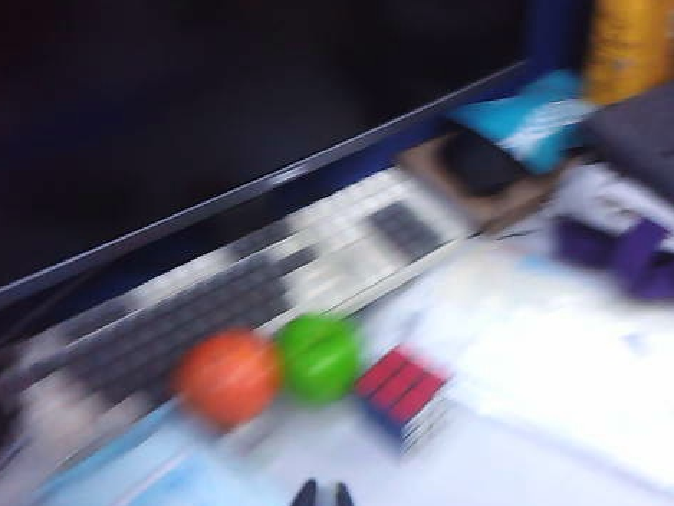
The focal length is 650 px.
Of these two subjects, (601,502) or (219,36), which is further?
(601,502)

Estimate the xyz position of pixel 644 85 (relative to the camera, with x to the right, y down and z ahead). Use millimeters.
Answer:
(386, -210, 789)

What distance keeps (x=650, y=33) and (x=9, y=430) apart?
781 millimetres

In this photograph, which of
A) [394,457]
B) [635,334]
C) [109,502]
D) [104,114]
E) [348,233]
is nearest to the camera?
[104,114]

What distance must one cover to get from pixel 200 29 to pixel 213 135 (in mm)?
81

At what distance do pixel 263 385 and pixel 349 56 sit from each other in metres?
0.271

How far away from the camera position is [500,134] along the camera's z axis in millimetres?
777

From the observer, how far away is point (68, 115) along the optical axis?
0.417 metres

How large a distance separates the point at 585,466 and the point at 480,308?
6.97 inches

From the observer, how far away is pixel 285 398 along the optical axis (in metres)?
0.593

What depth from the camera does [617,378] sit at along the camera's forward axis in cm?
56.9

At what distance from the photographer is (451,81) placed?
24.02 inches

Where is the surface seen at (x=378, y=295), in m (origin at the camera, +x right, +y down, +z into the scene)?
(0.041, 0.042, 0.648)

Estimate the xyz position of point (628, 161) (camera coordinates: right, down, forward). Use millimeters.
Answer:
(317, -99, 687)

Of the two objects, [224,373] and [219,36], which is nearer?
[219,36]

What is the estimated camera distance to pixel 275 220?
0.700 m

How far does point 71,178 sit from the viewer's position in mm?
443

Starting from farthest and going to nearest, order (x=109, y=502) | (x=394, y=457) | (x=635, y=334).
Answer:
1. (x=635, y=334)
2. (x=394, y=457)
3. (x=109, y=502)

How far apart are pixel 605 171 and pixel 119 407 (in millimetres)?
540

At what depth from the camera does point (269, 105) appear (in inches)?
19.67

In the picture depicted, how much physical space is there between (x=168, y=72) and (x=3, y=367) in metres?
0.316

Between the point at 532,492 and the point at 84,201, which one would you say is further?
the point at 532,492

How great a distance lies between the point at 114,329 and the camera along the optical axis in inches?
23.88
